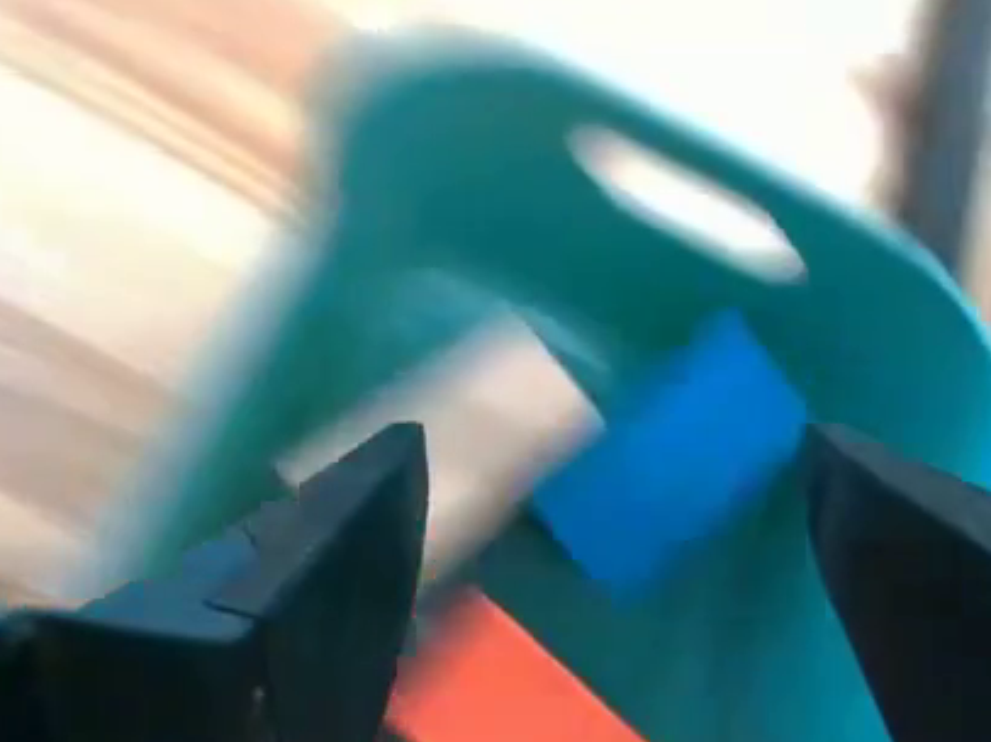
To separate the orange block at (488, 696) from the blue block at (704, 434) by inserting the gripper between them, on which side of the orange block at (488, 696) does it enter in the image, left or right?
right

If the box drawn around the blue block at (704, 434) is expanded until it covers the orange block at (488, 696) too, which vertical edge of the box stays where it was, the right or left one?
right

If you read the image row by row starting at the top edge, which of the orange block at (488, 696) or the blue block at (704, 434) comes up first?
the blue block

